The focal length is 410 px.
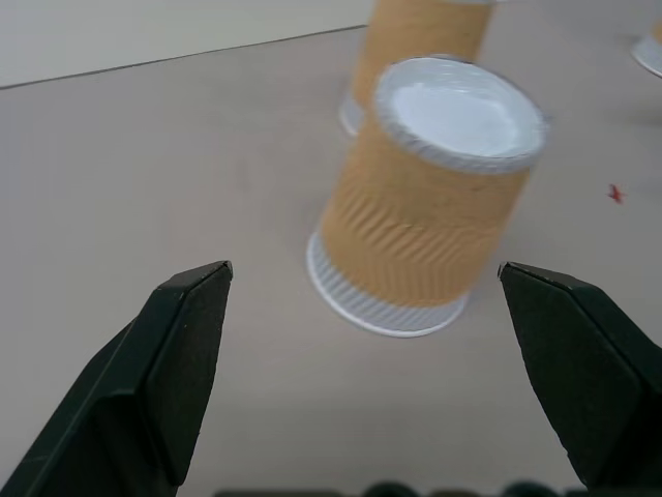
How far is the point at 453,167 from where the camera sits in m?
0.120

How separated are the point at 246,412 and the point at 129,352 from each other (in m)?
0.075

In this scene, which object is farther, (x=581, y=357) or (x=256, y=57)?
(x=256, y=57)

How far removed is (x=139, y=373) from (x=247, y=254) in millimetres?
114

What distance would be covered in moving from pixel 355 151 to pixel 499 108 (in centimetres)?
4.9

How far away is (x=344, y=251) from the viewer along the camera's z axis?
0.523 ft

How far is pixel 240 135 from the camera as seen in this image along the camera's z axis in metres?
0.219

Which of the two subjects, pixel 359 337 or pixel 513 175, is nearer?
pixel 513 175

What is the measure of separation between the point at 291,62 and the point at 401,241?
0.185 meters

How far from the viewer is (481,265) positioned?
15.8 cm

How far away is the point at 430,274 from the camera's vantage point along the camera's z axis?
0.150 metres

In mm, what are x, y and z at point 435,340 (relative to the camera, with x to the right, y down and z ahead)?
(41, 35, 159)

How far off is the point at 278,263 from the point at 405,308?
0.182ft

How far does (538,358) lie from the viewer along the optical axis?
0.276ft

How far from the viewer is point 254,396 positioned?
134 millimetres

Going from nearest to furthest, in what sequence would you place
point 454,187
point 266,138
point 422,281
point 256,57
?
point 454,187 → point 422,281 → point 266,138 → point 256,57

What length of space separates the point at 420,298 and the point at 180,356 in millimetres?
109

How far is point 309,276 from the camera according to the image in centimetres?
17.1

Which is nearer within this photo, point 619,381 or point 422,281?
point 619,381

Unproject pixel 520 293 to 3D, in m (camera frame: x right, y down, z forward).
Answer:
(0.043, 0.010, 0.093)

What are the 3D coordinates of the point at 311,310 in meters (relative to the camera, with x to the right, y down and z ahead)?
(-0.008, 0.024, 0.162)

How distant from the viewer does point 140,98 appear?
22.7cm

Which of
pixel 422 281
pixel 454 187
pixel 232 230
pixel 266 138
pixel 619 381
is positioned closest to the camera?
pixel 619 381
